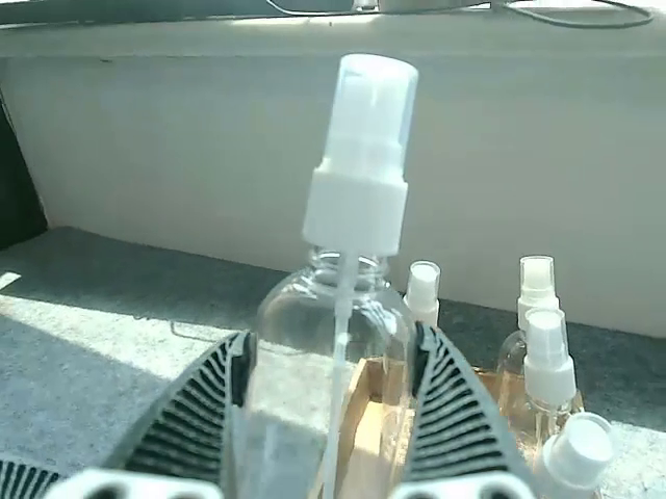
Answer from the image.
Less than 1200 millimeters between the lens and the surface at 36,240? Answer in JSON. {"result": true}
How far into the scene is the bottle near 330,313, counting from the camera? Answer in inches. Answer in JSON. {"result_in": 4.5}
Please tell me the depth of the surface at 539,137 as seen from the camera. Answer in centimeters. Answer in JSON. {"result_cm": 38.4}
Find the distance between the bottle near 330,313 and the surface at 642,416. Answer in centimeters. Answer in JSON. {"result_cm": 33.4}
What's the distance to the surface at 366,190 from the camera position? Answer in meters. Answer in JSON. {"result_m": 0.107}
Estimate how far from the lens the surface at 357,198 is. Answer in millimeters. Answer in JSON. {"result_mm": 107}
